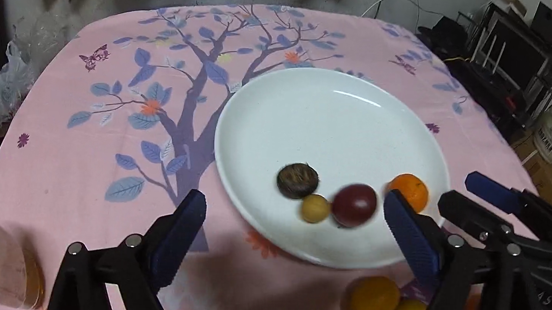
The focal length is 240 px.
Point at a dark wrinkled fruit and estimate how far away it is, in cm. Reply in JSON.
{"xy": [296, 180], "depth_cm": 19.8}
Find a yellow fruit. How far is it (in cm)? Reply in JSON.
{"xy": [374, 297], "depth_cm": 13.1}
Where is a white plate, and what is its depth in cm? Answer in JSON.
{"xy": [334, 121], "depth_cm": 28.7}
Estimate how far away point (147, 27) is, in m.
0.369
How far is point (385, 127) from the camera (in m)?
0.296
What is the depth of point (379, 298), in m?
0.130
